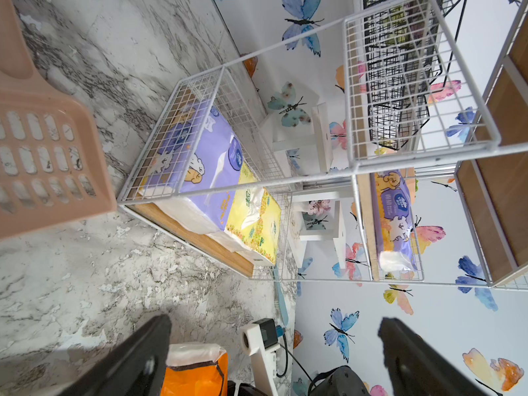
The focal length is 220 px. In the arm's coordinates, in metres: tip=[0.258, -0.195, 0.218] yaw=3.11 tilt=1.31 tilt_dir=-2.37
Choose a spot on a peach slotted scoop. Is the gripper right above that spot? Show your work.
Peach slotted scoop: pixel (33, 182)
Going straight down, the gripper lands at: (20, 306)
Offset right in the picture ≈ -0.017 m (measured in the arm's xy plane; from this camera angle, the point appears right of the landing spot)
Offset up in the picture ≈ 0.086 m
Picture right, in the arm's axes = (cos(yaw), sin(yaw)) = (cos(3.11), sin(3.11)) = (-1.000, 0.032)
Picture up, in the arm's axes = (-sin(yaw), cos(yaw)) = (-0.032, -1.000)
Move = offset right × picture right + offset up × picture up = -0.017 × (-1.000, 0.032) + 0.086 × (-0.032, -1.000) = (0.014, -0.087) m
New position = tip + move = (0.258, -0.195) + (0.014, -0.087) = (0.272, -0.282) m
Distance to move = √(0.014² + (-0.087)²) = 0.088 m
Lined up (within 0.02 m)? 0.088 ≥ 0.02, so no
